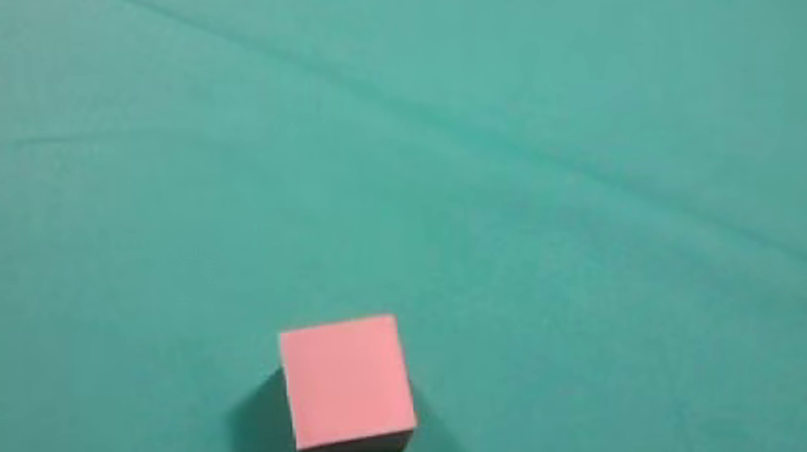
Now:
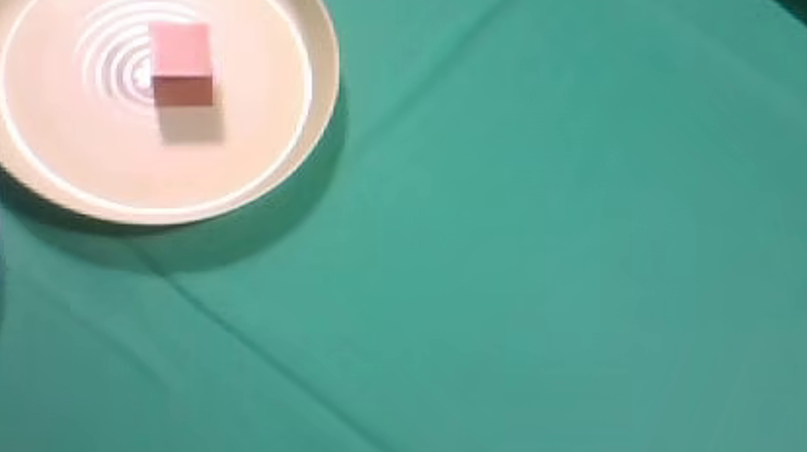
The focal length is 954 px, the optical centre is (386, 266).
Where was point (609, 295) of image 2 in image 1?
out of view
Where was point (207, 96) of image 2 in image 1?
out of view
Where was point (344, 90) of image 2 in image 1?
out of view
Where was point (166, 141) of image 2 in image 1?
out of view
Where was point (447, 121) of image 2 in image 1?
out of view
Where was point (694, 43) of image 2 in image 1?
out of view
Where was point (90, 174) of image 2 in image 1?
out of view
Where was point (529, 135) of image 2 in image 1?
out of view
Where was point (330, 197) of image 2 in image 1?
out of view
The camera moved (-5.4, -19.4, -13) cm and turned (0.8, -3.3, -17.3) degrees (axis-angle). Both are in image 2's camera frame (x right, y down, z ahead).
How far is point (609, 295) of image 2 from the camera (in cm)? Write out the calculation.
In image 1: out of view, so can't triangulate
Estimated depth ~ 49.1 cm
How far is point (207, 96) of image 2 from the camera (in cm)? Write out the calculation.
In image 1: out of view, so can't triangulate
Estimated depth ~ 48.6 cm
